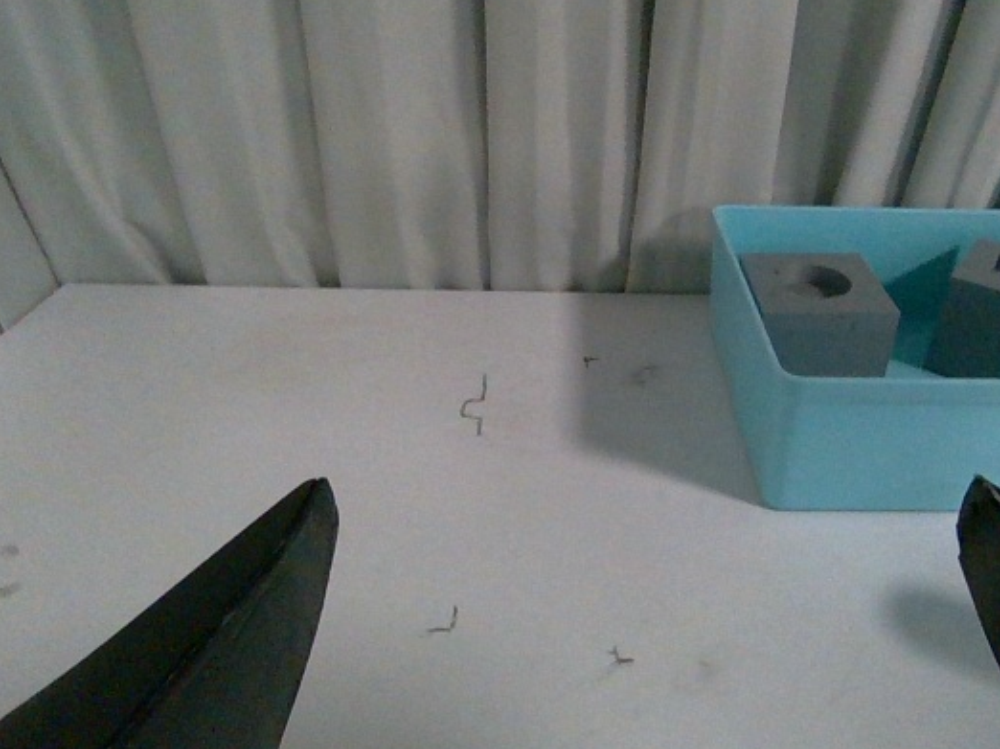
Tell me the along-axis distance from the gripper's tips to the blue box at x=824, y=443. 25.5 cm
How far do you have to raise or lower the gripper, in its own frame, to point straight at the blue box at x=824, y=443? 19.8 cm down
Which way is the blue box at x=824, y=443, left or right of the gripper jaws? right
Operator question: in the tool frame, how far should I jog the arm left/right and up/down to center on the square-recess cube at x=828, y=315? 16.3 cm to the right, then 17.0 cm down
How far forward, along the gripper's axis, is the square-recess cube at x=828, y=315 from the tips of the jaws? 35.0 cm
